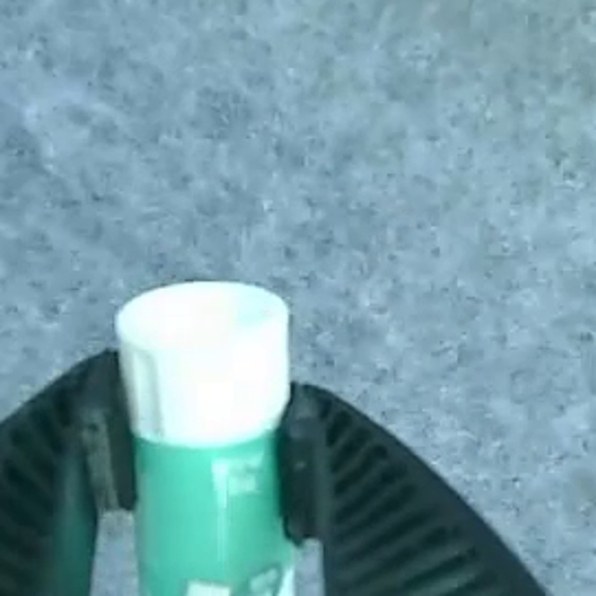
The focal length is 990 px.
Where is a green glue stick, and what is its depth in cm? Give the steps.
Location: (205, 517)
Opposite edges: (136, 512), (283, 507)
Apparent size = sqrt((283 - 136)**2 + (512 - 507)**2) = 147 px
Real size ~ 1.8 cm
Distance from the camera = focal length * real size / apparent size = 990 * 1.8 / 147 = 12.1 cm
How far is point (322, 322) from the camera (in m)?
0.197
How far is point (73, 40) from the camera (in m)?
0.184
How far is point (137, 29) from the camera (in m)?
0.185
